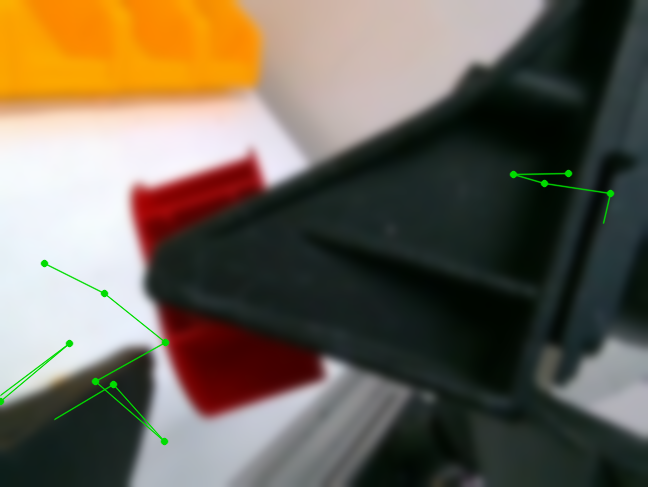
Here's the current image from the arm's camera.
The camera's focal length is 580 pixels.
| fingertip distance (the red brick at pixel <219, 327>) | 3.3 centimeters |
